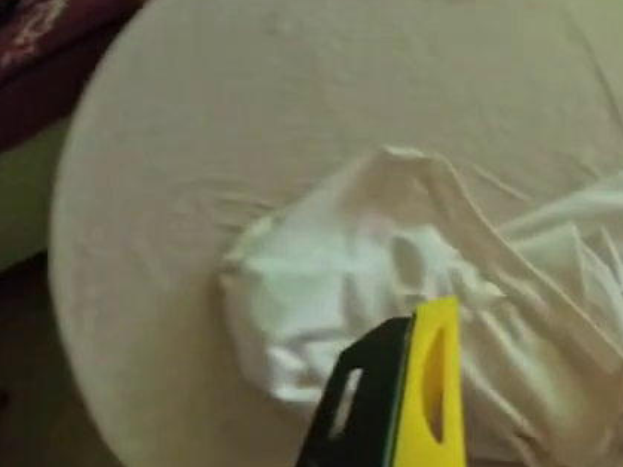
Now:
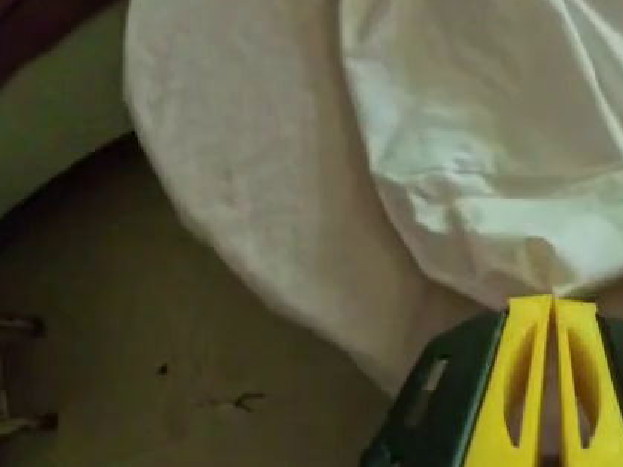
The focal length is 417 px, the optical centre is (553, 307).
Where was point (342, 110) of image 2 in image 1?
[237, 356]
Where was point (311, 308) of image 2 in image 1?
out of view
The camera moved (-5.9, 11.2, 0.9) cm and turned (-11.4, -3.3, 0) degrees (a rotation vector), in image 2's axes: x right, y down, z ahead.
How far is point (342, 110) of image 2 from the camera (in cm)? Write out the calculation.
In image 1: (237, 356)
Lens distortion: too large to triangulate
Depth by eye ≈ 23.2 cm
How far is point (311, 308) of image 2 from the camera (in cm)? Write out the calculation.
In image 1: out of view, so can't triangulate
Depth by eye ≈ 21.4 cm
